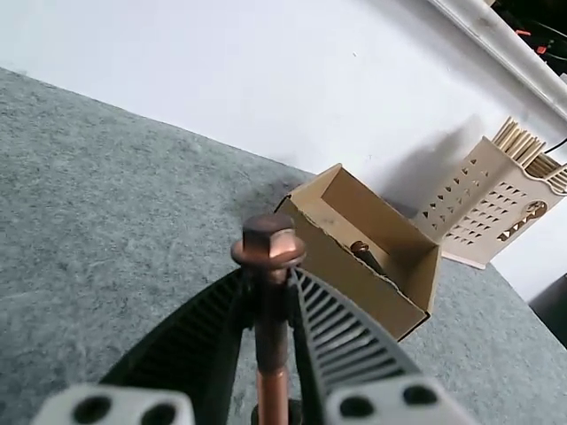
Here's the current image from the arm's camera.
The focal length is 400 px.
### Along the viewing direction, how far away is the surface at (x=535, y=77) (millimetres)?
486 mm

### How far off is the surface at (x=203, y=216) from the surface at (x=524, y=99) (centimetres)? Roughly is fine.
48 cm

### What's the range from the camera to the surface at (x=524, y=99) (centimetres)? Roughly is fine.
55 cm

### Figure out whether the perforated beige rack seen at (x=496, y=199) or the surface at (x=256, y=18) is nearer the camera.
The surface at (x=256, y=18)

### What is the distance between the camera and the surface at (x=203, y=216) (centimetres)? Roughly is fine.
34 cm

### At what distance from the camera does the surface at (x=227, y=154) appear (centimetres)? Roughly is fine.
43 cm

